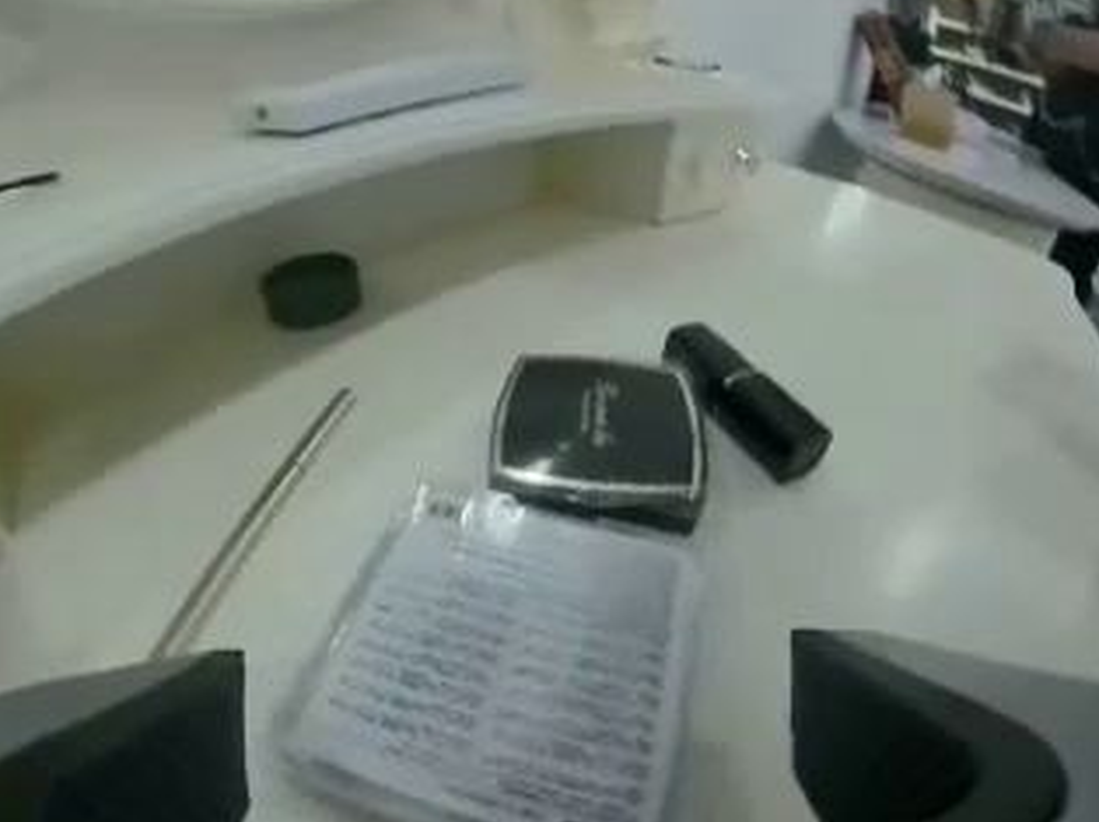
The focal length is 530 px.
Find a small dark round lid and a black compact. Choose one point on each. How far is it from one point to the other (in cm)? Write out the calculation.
Small dark round lid: pixel (313, 292), depth: about 23.9 cm
Black compact: pixel (600, 438), depth: about 15.7 cm
Difference in the image plane: about 13.6 cm
Depth difference = 23.9 - 15.7 = 8.2 cm
Straight-line distance = sqrt(difference in the image plane^2 + depth difference^2) = sqrt(13.6^2 + 8.2^2) = 15.9 cm
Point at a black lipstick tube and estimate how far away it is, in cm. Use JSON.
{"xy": [750, 404], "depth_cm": 17.2}
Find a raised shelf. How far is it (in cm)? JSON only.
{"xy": [432, 180], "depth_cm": 32.2}
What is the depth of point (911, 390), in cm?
20.8
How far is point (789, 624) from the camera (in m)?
0.128
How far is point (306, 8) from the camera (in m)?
0.211
